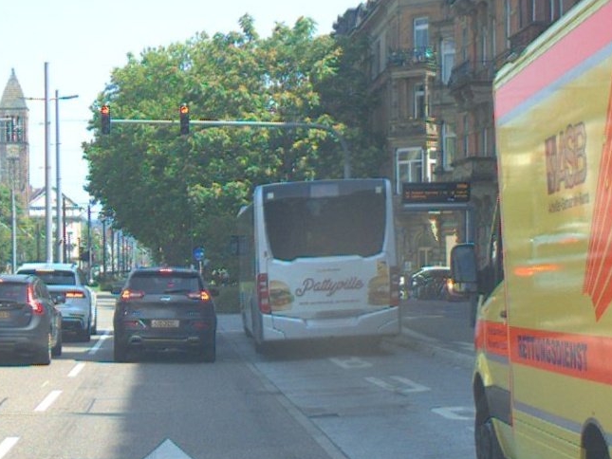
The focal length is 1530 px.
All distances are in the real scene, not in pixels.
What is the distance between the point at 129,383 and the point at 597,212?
49.7ft

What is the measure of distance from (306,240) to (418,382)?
6897mm

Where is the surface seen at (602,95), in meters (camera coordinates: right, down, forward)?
(1.30, -0.56, 6.86)

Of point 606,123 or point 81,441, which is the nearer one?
point 606,123

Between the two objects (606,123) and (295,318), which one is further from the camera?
(295,318)

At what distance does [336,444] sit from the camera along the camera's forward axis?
1399cm

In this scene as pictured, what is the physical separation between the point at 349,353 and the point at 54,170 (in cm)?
4912

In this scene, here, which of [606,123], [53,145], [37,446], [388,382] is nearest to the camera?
[606,123]

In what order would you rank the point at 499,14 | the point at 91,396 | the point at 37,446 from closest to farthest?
the point at 37,446, the point at 91,396, the point at 499,14

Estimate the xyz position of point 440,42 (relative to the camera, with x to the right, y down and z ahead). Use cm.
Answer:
(599, -799, 6960)

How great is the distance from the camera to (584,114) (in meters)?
6.77

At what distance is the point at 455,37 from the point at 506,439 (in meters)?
59.3

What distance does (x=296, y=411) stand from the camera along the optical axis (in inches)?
691

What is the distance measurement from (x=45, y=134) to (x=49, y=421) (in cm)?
5000

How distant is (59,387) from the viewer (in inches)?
814

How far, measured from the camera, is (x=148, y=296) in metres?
26.7

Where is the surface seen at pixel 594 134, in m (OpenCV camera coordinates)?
(1.30, -0.41, 7.05)

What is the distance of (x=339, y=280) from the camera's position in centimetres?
2709

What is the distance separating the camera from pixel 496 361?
10618 millimetres

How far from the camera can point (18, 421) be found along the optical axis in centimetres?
1581

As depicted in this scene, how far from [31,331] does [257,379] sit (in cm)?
457

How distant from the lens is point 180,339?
87.4ft
